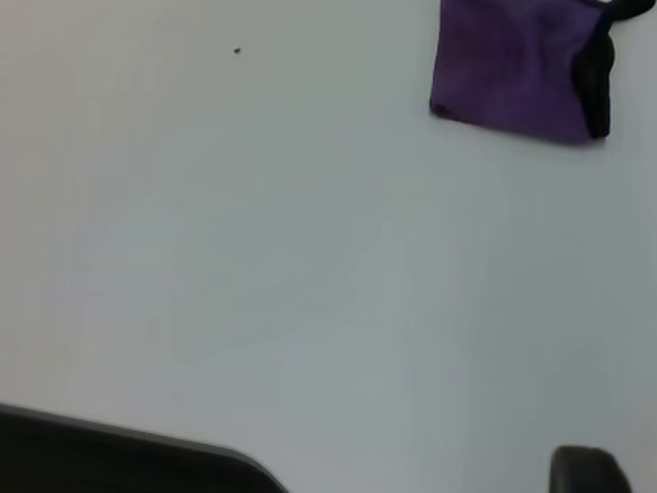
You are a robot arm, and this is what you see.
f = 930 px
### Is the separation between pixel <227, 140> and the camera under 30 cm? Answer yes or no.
No.

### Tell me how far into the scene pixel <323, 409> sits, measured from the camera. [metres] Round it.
Approximately 0.47 m.

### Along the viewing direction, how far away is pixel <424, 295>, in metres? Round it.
Approximately 0.50 m.

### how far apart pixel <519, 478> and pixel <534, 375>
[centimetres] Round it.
Approximately 5 cm.

